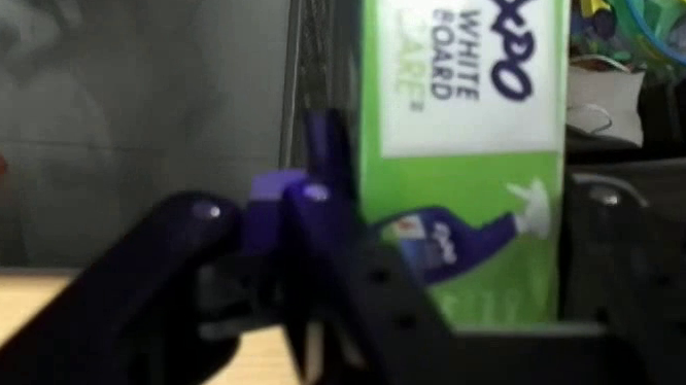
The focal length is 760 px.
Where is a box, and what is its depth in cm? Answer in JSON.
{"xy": [451, 76], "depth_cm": 12.9}
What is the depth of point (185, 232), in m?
0.11
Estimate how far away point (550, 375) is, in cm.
8.9
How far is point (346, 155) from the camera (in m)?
0.14
